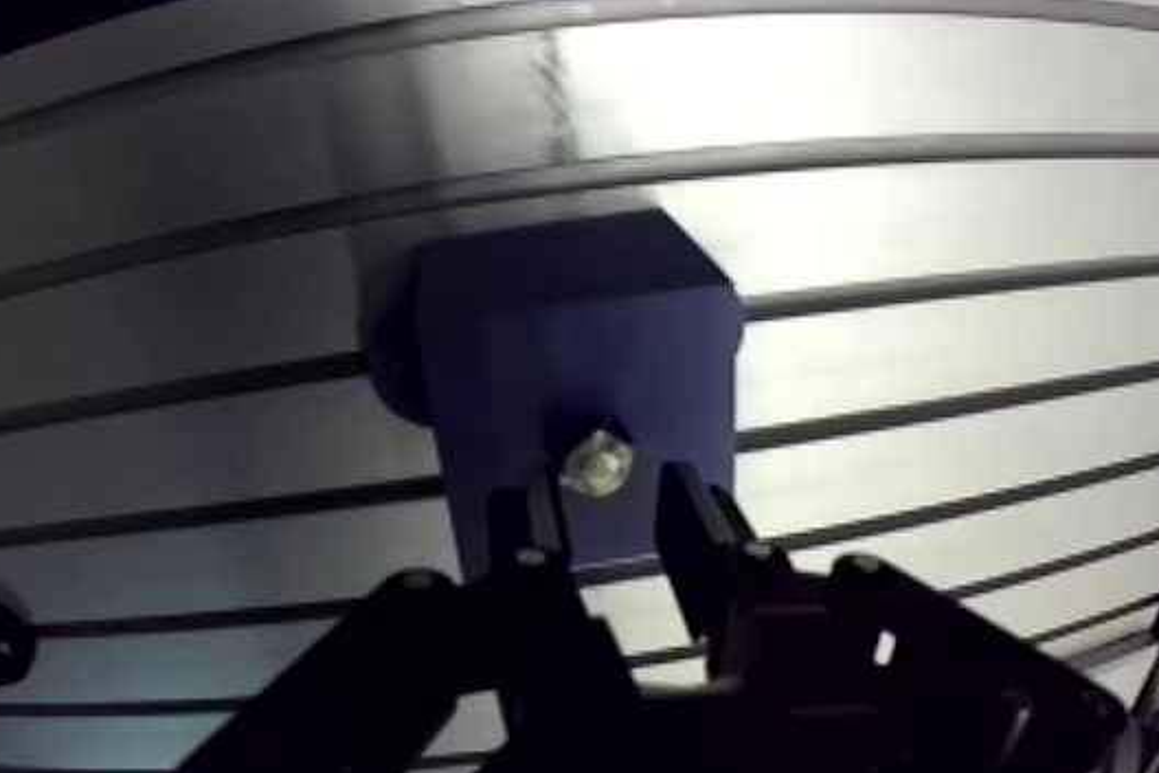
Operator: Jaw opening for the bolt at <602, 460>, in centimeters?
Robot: 1.6 centimeters
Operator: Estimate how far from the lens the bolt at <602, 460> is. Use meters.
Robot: 0.197 meters
